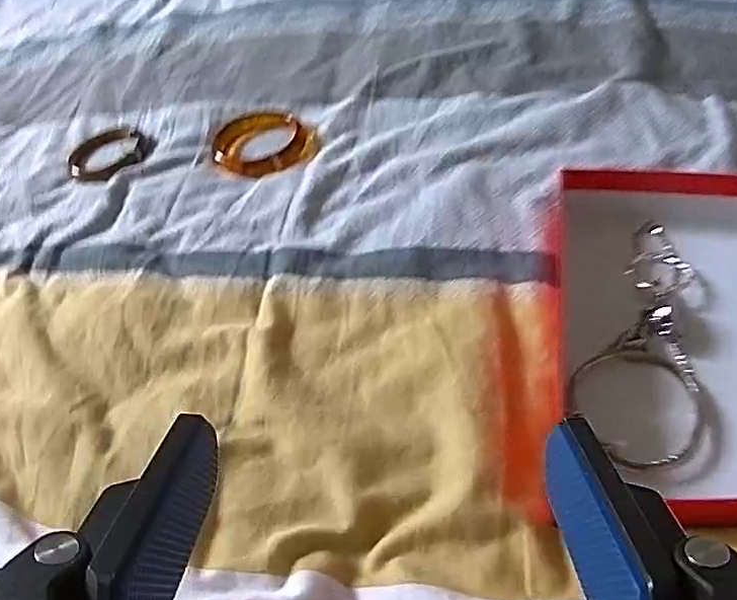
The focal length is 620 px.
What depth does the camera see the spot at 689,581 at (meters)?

0.067 meters, roughly.

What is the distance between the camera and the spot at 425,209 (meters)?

The spot at 425,209 sits about 0.390 meters away.

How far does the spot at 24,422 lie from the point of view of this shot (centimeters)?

The camera is 29.9 centimeters from the spot at 24,422.

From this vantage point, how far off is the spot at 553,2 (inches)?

Roughly 23.5 inches.

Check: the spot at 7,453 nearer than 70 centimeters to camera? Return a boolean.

true

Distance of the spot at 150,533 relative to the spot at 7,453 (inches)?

Approximately 10.7 inches.

